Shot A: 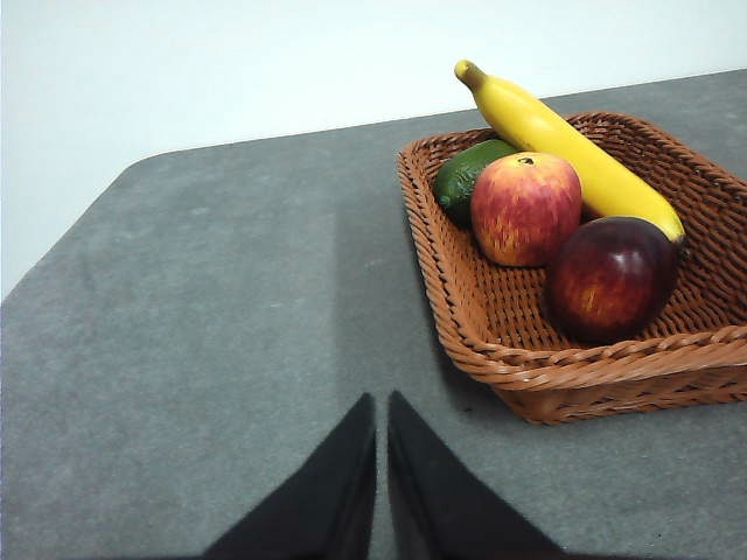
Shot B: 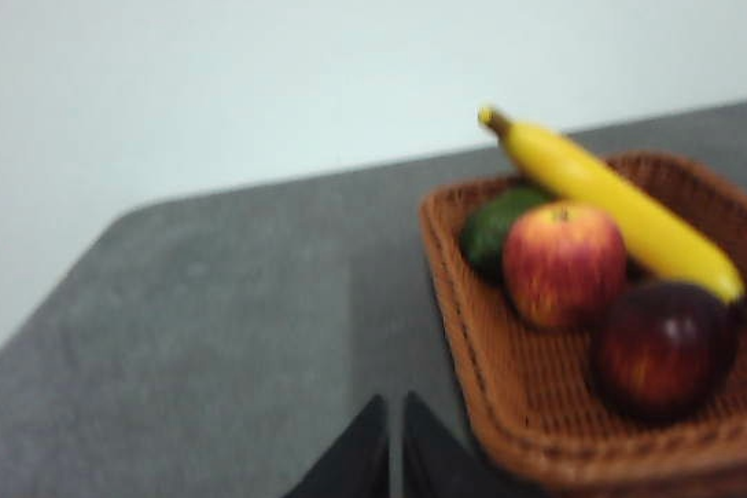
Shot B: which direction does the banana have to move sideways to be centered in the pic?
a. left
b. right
a. left
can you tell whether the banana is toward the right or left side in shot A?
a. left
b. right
b. right
